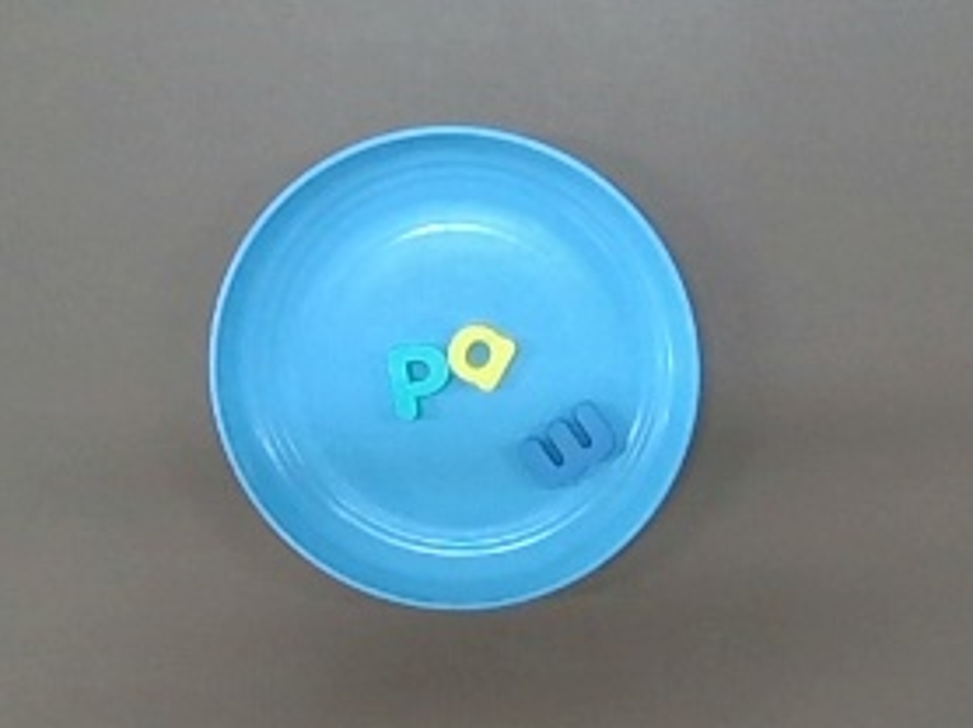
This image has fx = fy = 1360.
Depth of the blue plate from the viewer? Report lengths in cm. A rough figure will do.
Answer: 58 cm
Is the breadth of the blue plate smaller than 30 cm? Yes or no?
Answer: Yes
